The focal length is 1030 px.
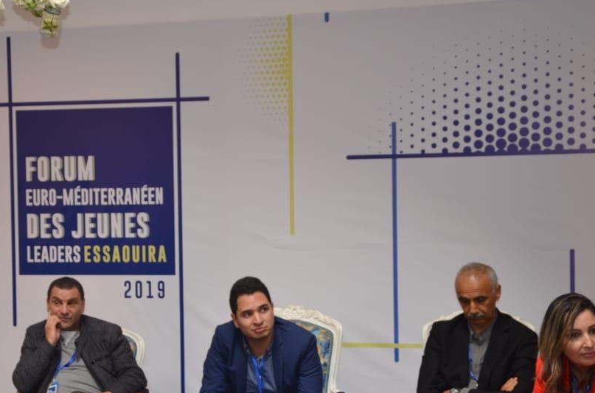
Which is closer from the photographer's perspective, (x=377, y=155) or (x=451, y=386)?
(x=451, y=386)

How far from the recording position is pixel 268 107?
5950mm

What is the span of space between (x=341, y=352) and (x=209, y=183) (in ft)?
4.13

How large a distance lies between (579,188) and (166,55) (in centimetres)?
244

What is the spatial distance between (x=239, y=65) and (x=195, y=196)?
31.5 inches

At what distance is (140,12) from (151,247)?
1404 millimetres

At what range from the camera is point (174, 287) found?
601 centimetres

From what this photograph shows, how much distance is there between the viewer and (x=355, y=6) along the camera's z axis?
5918 mm

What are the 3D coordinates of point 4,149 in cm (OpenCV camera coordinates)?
(-179, -29, 623)

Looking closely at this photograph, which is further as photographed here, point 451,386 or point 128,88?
point 128,88

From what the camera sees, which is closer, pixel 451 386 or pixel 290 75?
pixel 451 386

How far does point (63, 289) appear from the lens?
17.7ft

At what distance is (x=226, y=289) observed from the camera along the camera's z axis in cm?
595

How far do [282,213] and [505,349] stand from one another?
167 cm

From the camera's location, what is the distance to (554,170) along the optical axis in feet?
18.5

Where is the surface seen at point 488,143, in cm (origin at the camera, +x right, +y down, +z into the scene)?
(104, -29, 573)

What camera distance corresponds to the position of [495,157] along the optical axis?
5.72 meters

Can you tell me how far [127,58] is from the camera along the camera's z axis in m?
6.12

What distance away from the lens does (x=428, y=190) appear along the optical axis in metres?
5.77

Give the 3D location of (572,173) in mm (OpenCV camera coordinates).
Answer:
(1467, -122, 5627)

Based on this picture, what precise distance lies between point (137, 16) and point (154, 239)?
1.34 metres
